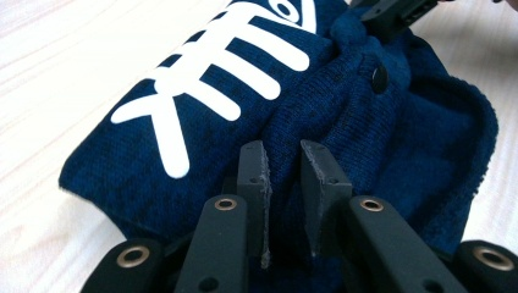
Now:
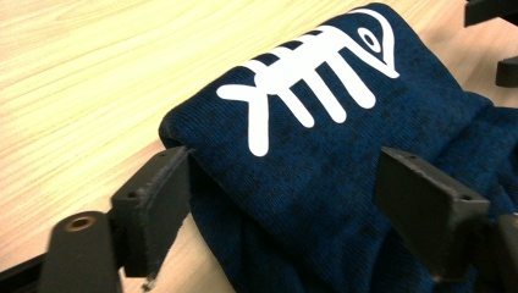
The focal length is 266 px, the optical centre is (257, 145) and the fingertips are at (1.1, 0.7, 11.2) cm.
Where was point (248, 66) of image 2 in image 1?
[148, 76]
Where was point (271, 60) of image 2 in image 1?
[173, 60]
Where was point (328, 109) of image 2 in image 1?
[254, 87]
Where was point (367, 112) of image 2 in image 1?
[304, 75]
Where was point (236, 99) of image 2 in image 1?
[134, 117]
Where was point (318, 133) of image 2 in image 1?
[248, 123]
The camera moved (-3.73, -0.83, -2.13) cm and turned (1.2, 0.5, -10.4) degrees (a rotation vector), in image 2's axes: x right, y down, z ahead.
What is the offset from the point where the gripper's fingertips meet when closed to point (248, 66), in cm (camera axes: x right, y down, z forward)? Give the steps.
Same point in image 1: (148, 76)
Lens distortion: small
Without the rotation = (148, 76) rotated by (-1.2, -0.5, 10.4) degrees = (160, 63)
Parallax in x = 160 − 248 = -88 px
Pixels from centre = 160 − 257 = -97 px
Depth = (focal length × move right − pixels from centre × move ahead) / parallax = (266 × (-3.73) − (-97) × (-2.13)) / (-88) = (-992.18 − 206.61) / (-88) = -1198.79 / (-88) = 13.6 cm
Right of the camera = (x − centre x) × depth / focal length = (248 − 257) × 13.6 / 266 = -0.5 cm
Down from the camera = (y − centre y) × depth / focal length = (66 − 145) × 13.6 / 266 = -4.0 cm
From the fingertips = (right, down, depth) − fingertips = (-0.5, -4.0, 13.6) − (1.1, 0.7, 11.2) = (-1.6, -4.7, 2.4) cm
Would the fingertips close on that exact spot? no
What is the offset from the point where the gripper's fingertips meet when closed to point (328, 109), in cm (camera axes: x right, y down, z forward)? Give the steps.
Same point in image 1: (254, 87)
Lens distortion: small
Without the rotation = (254, 87) rotated by (-1.2, -0.5, 10.4) degrees = (262, 93)
Parallax in x = 262 − 328 = -66 px
Pixels from centre = 262 − 257 = 5 px
Depth = (focal length × move right − pixels from centre × move ahead) / parallax = (266 × (-3.73) − 5 × (-2.13)) / (-66) = (-992.18 − (-10.65)) / (-66) = -981.53 / (-66) = 14.9 cm
Right of the camera = (x − centre x) × depth / focal length = (328 − 257) × 14.9 / 266 = 4.0 cm
Down from the camera = (y − centre y) × depth / focal length = (109 − 145) × 14.9 / 266 = -2.0 cm
From the fingertips = (right, down, depth) − fingertips = (4.0, -2.0, 14.9) − (1.1, 0.7, 11.2) = (2.9, -2.7, 3.7) cm
Would the fingertips close on that exact spot? no
